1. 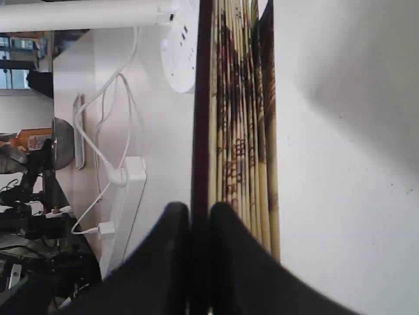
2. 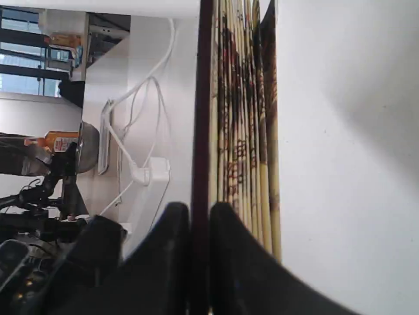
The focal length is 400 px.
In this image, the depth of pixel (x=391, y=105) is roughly 27.1 cm.
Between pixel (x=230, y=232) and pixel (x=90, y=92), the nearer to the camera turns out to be pixel (x=230, y=232).
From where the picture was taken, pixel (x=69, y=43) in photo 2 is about 274.5 cm away.
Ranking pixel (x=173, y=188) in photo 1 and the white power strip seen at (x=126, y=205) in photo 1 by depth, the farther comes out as the white power strip seen at (x=126, y=205) in photo 1.
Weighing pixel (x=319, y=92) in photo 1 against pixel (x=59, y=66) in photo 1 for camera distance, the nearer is pixel (x=319, y=92) in photo 1.
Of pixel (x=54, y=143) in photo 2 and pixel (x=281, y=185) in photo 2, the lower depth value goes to pixel (x=281, y=185) in photo 2.
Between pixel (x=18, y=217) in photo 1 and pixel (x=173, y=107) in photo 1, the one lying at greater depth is pixel (x=18, y=217) in photo 1.
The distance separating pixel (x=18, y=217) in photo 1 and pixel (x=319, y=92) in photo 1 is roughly 182.5 cm.
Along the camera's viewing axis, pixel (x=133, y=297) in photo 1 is 6.7 cm out.
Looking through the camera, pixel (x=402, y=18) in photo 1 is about 23.5 cm away.
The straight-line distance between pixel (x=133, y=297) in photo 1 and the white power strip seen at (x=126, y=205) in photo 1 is 70.3 cm.
